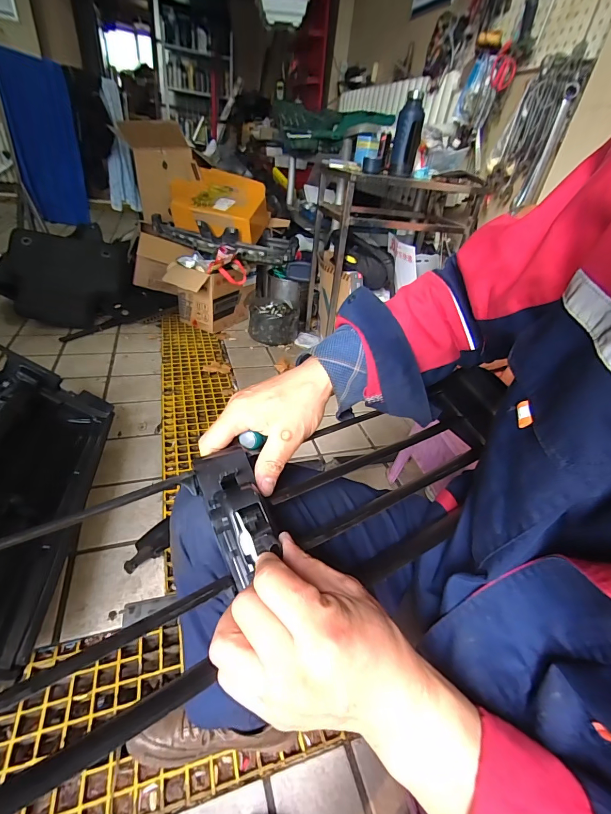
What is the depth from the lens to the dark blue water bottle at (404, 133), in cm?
141.2
